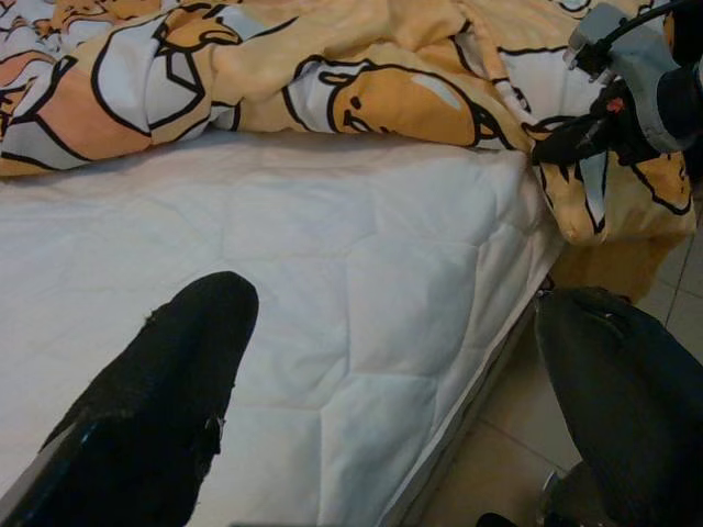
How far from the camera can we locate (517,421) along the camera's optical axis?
34.65 inches

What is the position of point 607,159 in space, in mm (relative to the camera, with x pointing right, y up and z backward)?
(234, 97, -415)

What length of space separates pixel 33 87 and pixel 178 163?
0.424 ft

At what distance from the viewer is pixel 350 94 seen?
38.3cm

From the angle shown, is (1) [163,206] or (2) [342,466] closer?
(2) [342,466]

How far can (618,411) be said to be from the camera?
7.2 cm

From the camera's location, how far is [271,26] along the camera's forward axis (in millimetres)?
417

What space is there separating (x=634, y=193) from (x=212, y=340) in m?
0.476

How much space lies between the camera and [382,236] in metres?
0.366

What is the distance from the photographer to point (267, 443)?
0.897ft

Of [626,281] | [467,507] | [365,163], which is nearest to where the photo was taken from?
[365,163]

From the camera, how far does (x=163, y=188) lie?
39.6 cm

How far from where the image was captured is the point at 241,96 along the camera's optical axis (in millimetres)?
373

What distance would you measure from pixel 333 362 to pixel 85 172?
0.978ft

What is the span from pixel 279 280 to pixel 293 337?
48 millimetres

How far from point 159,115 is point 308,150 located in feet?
0.432

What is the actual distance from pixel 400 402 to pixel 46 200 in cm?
34.8

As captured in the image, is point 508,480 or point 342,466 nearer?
point 342,466

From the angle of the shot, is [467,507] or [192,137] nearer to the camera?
[192,137]

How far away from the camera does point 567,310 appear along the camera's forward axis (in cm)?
9.1

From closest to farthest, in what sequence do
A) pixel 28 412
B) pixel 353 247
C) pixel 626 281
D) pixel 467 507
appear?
1. pixel 28 412
2. pixel 353 247
3. pixel 626 281
4. pixel 467 507

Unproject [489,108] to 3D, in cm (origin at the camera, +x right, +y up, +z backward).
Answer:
(12.1, 14.2, -40.7)

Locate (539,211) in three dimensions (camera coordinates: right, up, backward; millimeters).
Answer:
(180, 51, -440)
